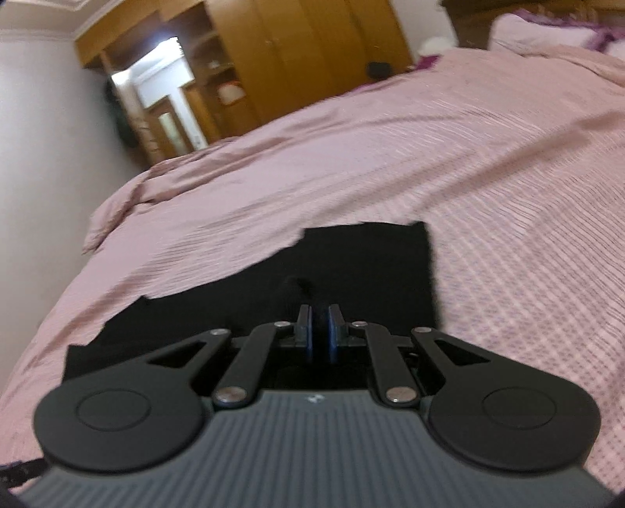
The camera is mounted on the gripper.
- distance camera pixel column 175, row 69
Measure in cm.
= 265.0
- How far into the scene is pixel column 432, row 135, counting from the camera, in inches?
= 18.3
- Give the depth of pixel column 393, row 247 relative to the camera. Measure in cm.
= 25.3
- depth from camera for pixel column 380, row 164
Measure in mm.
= 434
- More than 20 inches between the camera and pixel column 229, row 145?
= yep
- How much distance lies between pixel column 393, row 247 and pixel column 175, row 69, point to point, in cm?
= 364.8
